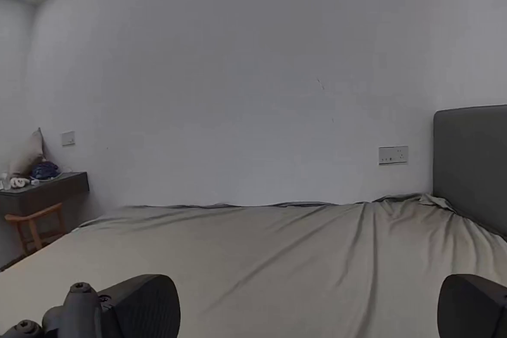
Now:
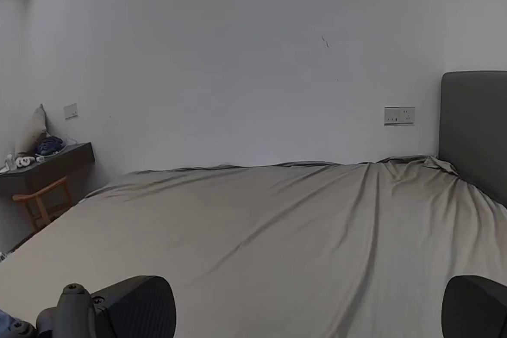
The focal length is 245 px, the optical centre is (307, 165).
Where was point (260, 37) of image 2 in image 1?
[259, 78]
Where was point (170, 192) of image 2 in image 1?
[167, 228]
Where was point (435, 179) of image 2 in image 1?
[431, 215]
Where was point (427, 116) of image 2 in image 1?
[420, 155]
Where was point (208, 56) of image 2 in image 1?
[208, 95]
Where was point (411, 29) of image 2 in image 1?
[404, 70]
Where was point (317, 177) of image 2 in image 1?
[314, 217]
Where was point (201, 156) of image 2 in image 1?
[198, 194]
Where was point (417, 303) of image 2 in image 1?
[421, 333]
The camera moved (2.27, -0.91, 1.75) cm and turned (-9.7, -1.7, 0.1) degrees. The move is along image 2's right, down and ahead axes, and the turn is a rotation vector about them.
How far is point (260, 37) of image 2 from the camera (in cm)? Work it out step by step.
Same point in image 1: (259, 78)
Lens distortion: too large to triangulate
Depth ≈ 112.6 cm
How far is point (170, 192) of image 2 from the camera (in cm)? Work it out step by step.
Same point in image 1: (167, 228)
Lens distortion: too large to triangulate
Depth ≈ 103.6 cm
